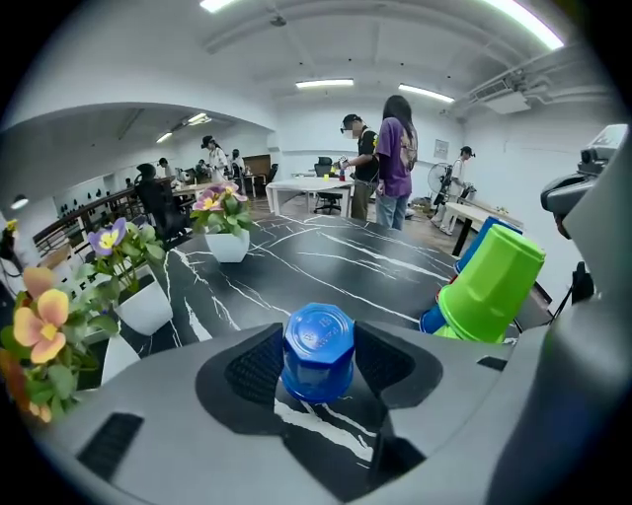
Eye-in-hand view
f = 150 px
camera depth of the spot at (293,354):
8.0 centimetres
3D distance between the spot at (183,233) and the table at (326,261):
214.7 centimetres
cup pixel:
(318,365)
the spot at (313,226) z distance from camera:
46.0 centimetres
